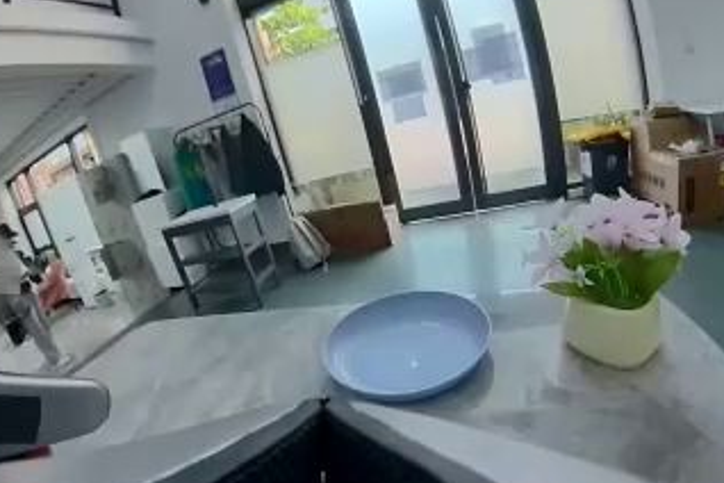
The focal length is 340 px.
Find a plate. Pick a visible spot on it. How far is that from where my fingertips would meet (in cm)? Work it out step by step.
Where the fingertips would meet: at (307, 396), depth ~ 10.7 cm
Plate: at (413, 345), depth ~ 49.4 cm
Forward = object depth - fingertip depth = 49.4 - 10.7 = 38.7 cm
Right of the fingertips ~ 13.4 cm
Down from the fingertips ~ 11.2 cm
Distance = sqrt(forward**2 + right**2 + down**2) = sqrt(38.7**2 + 13.4**2 + 11.2**2) = 42.5 cm
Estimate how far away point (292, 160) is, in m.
3.357
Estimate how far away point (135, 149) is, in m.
3.119
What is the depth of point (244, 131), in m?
2.832
